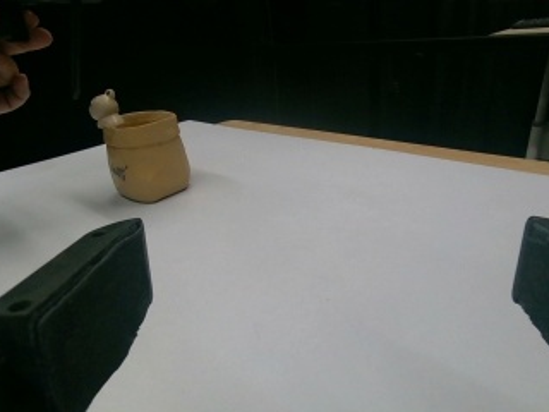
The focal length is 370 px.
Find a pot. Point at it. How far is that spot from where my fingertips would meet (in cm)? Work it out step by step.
Where the fingertips would meet: pixel (325, 227), depth ≈ 11.2 cm
Pot: pixel (146, 155), depth ≈ 35.5 cm
Forward = object depth − fingertip depth = 35.5 − 11.2 = 24.3 cm
Right of the fingertips ≈ -15.1 cm
Down from the fingertips ≈ -5.5 cm
Distance = √(forward² + right² + down²) = √(24.3² + (-15.1)² + (-5.5)²) = 29.1 cm
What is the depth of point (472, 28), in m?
1.565
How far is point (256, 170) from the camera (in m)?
0.436
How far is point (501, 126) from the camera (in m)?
1.621
